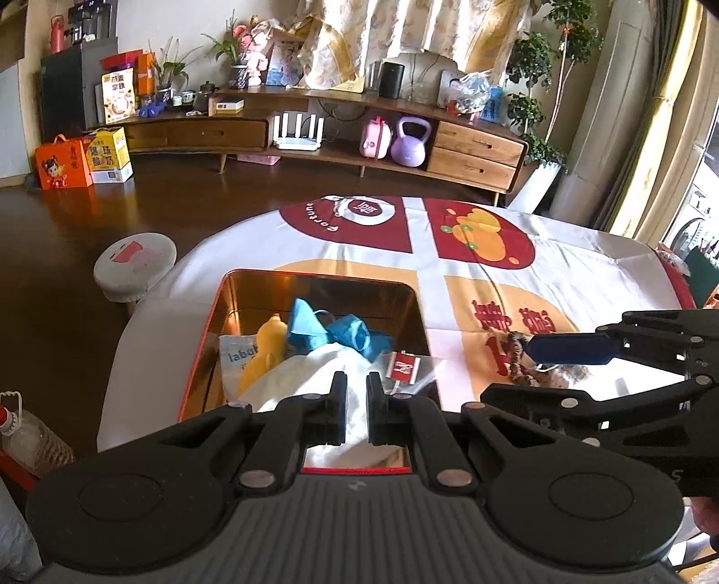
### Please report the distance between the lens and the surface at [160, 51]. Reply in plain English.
That's 136 cm.

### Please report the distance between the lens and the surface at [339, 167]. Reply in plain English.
That's 187 cm.

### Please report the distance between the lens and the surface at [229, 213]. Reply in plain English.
That's 141 cm.

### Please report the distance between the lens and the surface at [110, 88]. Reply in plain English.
That's 122 cm.

